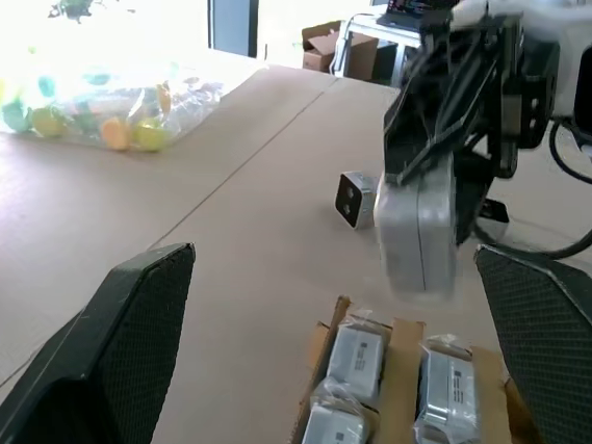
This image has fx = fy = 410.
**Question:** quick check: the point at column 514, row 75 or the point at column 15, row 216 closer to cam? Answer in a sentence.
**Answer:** For the point at column 514, row 75 versus the point at column 15, row 216, closer to the camera is the point at column 514, row 75.

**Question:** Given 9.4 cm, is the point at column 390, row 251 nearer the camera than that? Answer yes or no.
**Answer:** No.

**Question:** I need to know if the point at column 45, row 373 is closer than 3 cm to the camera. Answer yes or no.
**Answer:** No.

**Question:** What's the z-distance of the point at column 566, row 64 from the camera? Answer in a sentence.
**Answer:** The range from the camera to the point at column 566, row 64 is 15.9 cm.

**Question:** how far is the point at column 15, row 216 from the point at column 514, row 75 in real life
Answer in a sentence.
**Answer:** The segment joining the point at column 514, row 75 and the point at column 15, row 216 has a length of 34.5 cm.

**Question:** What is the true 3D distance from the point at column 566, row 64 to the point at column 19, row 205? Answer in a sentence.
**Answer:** The distance from the point at column 566, row 64 to the point at column 19, row 205 is 37.4 cm.

